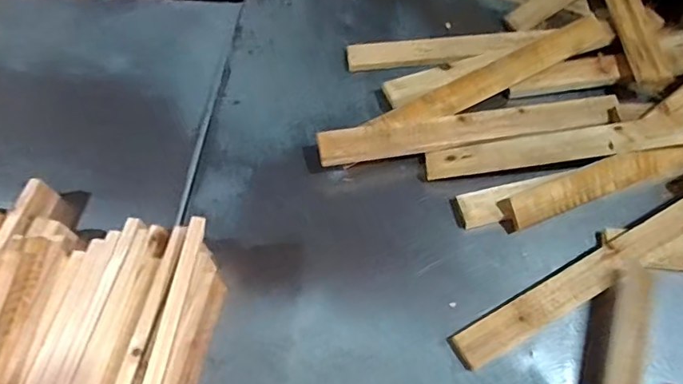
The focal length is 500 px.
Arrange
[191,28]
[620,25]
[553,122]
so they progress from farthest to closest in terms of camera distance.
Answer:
[191,28]
[620,25]
[553,122]

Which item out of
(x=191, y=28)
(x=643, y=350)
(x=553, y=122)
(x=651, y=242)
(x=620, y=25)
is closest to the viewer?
(x=643, y=350)

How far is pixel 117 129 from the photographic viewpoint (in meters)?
0.862

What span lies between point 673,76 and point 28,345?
103.2cm

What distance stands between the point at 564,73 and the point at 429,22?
282 mm

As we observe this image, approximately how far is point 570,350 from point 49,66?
985mm

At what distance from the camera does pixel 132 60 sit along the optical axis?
937 millimetres

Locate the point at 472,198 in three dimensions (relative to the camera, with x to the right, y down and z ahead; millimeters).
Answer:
(202, 10, 744)

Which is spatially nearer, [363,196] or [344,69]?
[363,196]

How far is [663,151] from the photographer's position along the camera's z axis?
736 mm

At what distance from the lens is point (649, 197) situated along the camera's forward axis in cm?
75.5

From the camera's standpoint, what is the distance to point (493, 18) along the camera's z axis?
965mm

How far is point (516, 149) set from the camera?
754mm

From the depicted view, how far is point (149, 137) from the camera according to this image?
845mm

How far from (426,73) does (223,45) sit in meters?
0.377

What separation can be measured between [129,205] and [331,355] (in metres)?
0.384

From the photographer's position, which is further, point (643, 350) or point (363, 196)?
point (363, 196)

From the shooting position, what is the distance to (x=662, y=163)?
740 mm

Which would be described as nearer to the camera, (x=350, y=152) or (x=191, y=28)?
(x=350, y=152)

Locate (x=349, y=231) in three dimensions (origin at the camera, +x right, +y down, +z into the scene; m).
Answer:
(0.015, 0.060, 0.735)

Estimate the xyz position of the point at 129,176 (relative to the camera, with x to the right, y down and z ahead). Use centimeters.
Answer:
(-32.6, -2.3, 80.8)

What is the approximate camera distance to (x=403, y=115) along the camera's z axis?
30.99 inches

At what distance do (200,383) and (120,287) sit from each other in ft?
0.528
